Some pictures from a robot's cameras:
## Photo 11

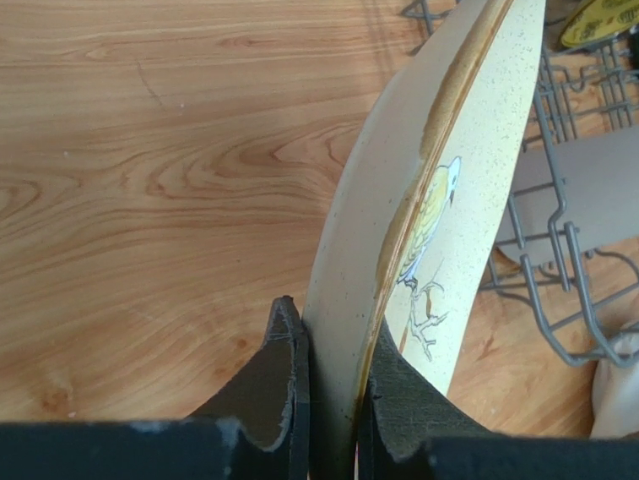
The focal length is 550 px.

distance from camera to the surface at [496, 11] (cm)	10.7
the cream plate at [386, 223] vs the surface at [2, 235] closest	cream plate at [386, 223]
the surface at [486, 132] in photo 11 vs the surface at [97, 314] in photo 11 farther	surface at [97, 314] in photo 11
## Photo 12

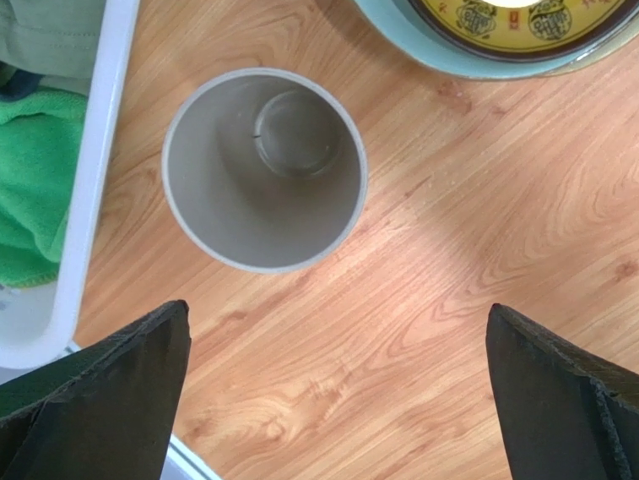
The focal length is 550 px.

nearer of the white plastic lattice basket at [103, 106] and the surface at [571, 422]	surface at [571, 422]
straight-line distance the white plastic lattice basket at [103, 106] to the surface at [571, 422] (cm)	23.2
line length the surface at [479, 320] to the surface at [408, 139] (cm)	13.8
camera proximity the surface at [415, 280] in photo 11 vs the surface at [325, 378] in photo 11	surface at [325, 378] in photo 11
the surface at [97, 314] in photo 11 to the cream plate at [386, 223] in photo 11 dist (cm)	20.2
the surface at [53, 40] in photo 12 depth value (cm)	28.1
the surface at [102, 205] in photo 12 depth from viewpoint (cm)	38.0
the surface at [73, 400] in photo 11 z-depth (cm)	24.9
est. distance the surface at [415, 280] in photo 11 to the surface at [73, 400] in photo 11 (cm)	16.3
